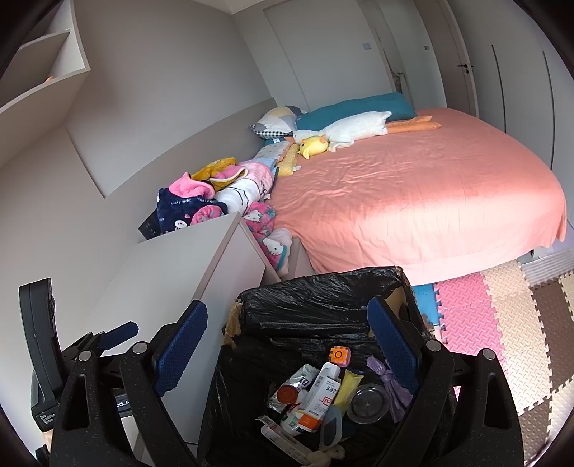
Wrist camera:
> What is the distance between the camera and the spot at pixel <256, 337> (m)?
About 0.418 metres from the camera.
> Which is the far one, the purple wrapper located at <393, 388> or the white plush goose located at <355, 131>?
Farther: the white plush goose
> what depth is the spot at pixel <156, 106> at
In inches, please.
That's 31.4 inches.
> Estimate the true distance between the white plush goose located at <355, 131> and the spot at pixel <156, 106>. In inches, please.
approx 48.9 inches
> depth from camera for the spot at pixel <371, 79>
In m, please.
It's about 2.079 metres away.
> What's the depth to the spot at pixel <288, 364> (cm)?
Depth: 43.0 centimetres.
